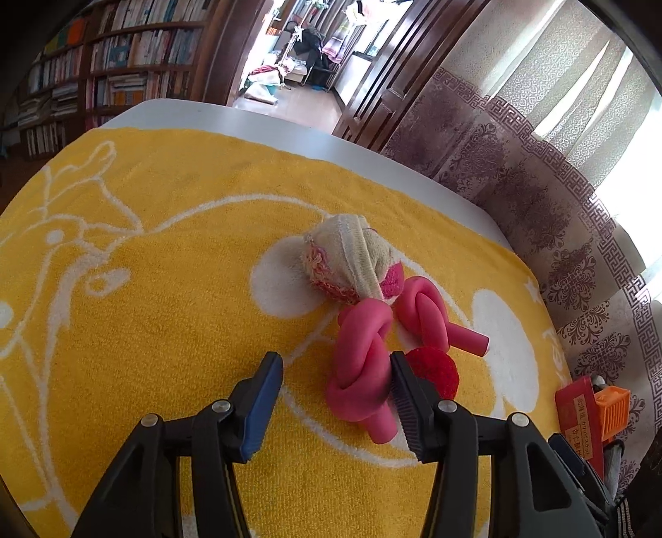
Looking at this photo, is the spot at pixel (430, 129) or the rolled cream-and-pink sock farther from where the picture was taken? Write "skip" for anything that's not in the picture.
spot at pixel (430, 129)
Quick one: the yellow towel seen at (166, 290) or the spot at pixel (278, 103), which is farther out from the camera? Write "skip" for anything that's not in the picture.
spot at pixel (278, 103)
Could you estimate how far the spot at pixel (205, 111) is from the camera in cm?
27.4
